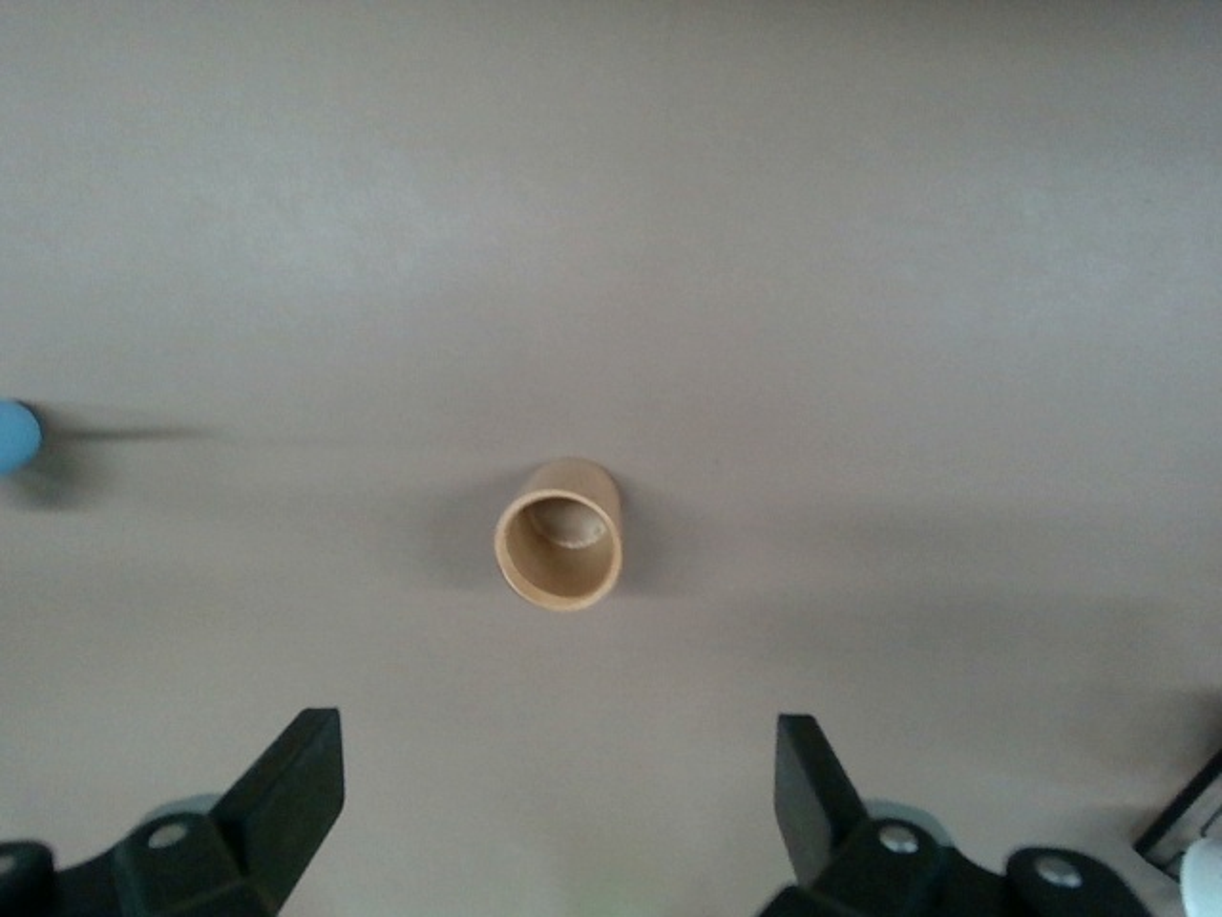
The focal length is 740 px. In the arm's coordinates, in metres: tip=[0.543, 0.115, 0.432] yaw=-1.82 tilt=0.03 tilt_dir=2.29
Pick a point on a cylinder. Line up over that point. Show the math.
Cylinder: at (558, 539)
Where the gripper would land: (607, 457)
Gap right in the picture ≈ -0.040 m
Gap up in the picture ≈ -0.065 m
Picture right, in the arm's axes = (cos(yaw), sin(yaw)) = (cos(-1.82), sin(-1.82)) = (-0.247, -0.969)
Picture up, in the arm's axes = (-sin(yaw), cos(yaw)) = (0.969, -0.247)
Move = gap right * picture right + gap up * picture up = -0.040 * (-0.247, -0.969) + (-0.065) * (0.969, -0.247) = (-0.053, 0.055) m
Goal = tip + move = (0.543, 0.115) + (-0.053, 0.055) = (0.490, 0.170) m
Length of the move = sqrt((-0.053)^2 + 0.055^2) = 0.076 m
Lined up before the move (within 0.02 m)? 0.076 >= 0.02, so no
